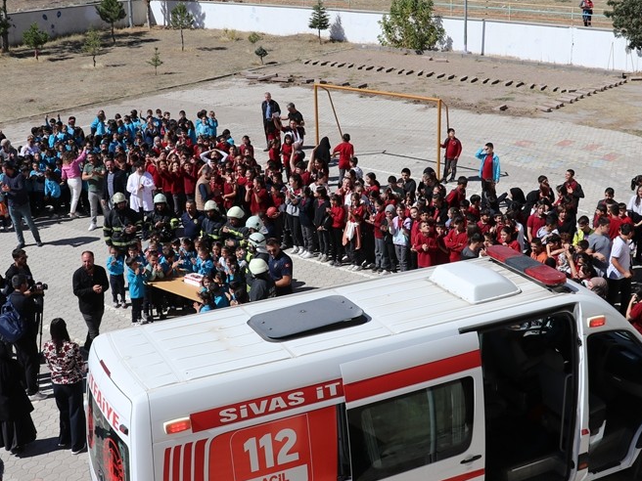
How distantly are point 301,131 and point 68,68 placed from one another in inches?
717

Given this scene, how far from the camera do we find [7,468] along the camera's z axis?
995 cm

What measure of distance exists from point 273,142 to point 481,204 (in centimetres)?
712

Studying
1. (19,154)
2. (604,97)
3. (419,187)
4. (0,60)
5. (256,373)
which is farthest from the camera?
(0,60)

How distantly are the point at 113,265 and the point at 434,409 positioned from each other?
7312mm

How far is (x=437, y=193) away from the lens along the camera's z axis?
1454cm

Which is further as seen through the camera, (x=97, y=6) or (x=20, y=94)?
(x=97, y=6)

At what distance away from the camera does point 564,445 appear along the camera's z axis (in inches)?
324

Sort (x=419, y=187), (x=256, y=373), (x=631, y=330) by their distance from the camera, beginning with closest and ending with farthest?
(x=256, y=373) < (x=631, y=330) < (x=419, y=187)

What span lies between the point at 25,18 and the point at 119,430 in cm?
3881

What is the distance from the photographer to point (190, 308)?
544 inches

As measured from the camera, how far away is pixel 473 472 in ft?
25.3

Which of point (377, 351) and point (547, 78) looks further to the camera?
point (547, 78)

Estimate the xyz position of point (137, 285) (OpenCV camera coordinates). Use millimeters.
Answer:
(-2693, 665, 13032)

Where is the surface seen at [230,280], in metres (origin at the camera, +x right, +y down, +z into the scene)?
(-1.28, 0.56, 12.57)

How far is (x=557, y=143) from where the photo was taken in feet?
75.1

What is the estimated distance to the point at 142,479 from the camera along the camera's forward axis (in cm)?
650

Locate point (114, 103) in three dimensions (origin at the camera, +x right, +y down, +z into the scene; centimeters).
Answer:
(-720, -480, 3072)

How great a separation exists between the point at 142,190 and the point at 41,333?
4.37m

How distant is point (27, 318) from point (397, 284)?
5.14 metres

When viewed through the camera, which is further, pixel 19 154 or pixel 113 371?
pixel 19 154

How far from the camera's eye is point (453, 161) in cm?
1983

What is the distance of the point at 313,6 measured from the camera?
1563 inches
